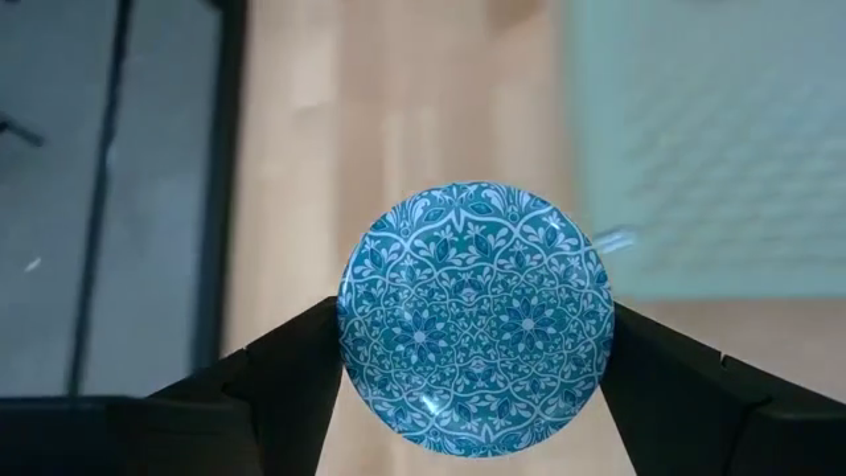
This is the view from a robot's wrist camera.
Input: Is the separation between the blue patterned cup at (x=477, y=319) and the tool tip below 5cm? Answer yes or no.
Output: yes
